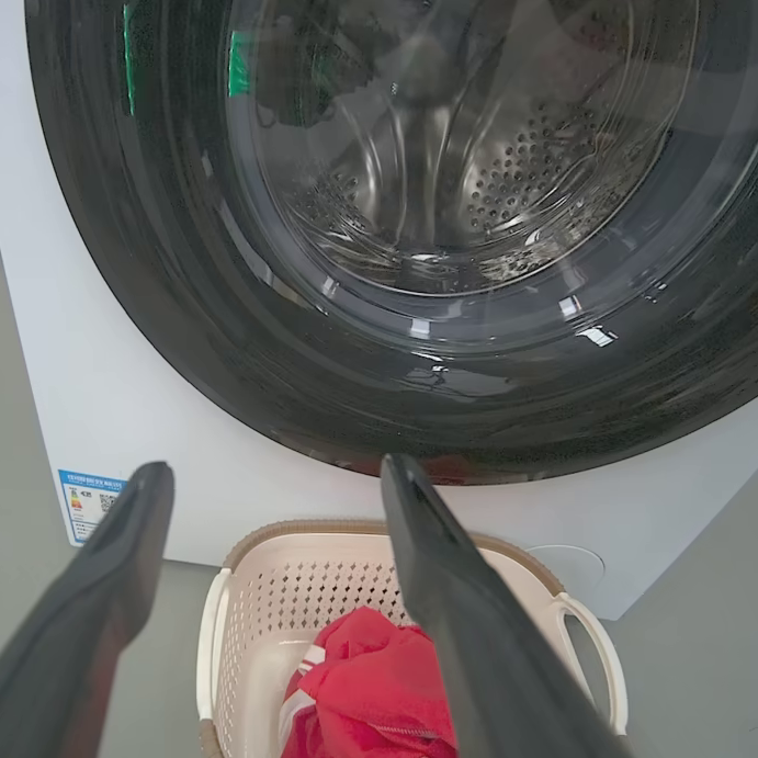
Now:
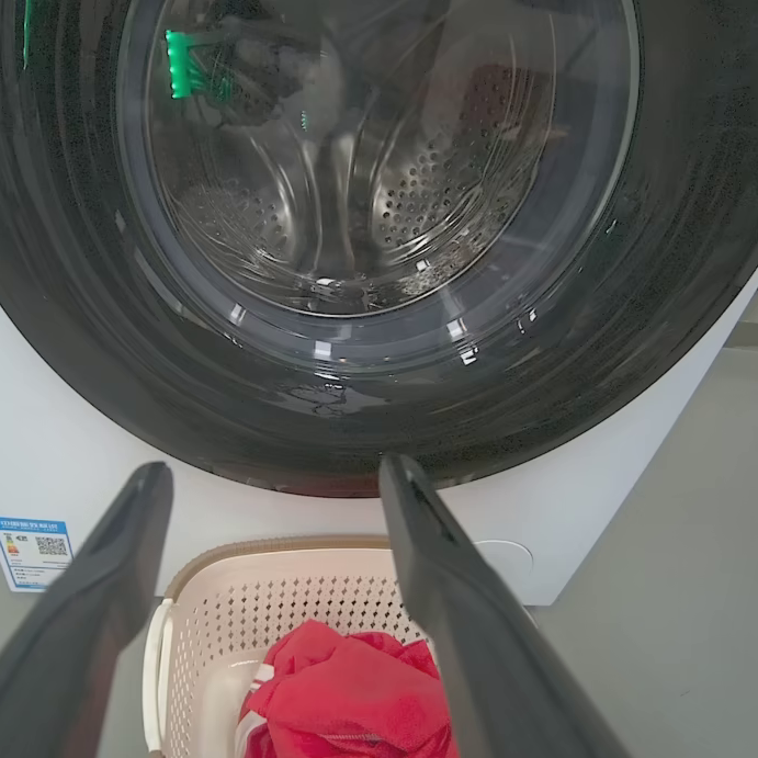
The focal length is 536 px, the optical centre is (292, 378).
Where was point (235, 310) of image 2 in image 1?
[327, 283]
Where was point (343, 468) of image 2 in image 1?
[417, 452]
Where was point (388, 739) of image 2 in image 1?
[445, 738]
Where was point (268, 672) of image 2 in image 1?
[319, 655]
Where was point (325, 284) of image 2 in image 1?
[422, 260]
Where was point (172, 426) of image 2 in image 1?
[248, 394]
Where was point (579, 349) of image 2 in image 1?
[691, 348]
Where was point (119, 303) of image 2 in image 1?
[207, 263]
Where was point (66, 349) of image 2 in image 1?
[151, 306]
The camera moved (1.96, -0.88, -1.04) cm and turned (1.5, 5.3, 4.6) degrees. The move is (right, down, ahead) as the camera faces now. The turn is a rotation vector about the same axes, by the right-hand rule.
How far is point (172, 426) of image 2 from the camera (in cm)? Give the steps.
Match in image 1: (248, 394)
Lens distortion: small
Without the rotation = (248, 394) rotated by (-1.5, -5.3, -4.6) degrees = (200, 414)
Shift in x = 200 - 172 = 28 px
Pixels from centre = 200 - 292 = -92 px
Depth = (focal length * move right - pixels from centre * move ahead) / shift = (536 * 1.96 - (-92) * (-1.04)) / 28 = (1050.56 - 95.68) / 28 = 954.88 / 28 = 34.1 cm
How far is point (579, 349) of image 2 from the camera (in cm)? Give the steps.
Match in image 1: (691, 348)
Lens distortion: too large to triangulate
Estimated depth ≈ 33.9 cm
